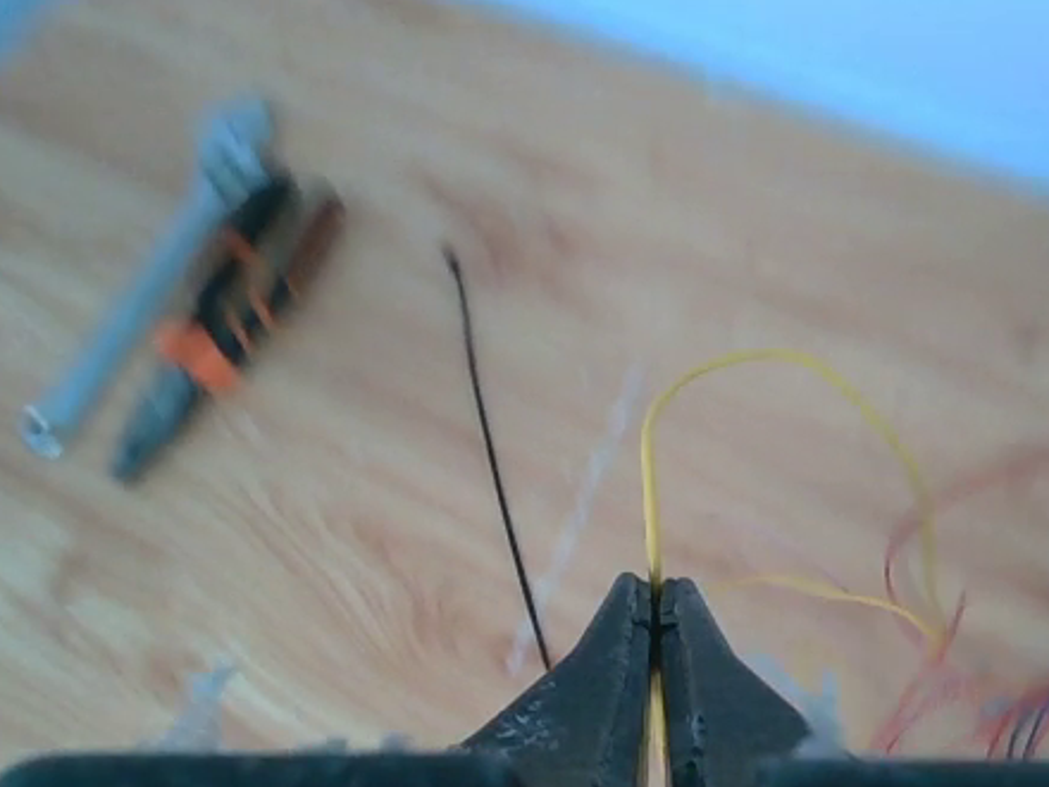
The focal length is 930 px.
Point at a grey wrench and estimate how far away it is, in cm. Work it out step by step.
Location: (237, 129)
Edge pixels: (44, 455), (264, 103)
Apparent size = √((264 - 44)² + (455 - 103)²) = 415 px
Actual size ≈ 24.6 cm
Distance from the camera = focal length · actual size / apparent size = 930 · 24.6 / 415 = 55.1 cm
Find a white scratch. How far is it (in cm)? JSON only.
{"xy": [625, 409], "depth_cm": 47.4}
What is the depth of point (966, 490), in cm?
43.6
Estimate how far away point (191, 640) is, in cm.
45.7
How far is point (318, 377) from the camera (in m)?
0.505
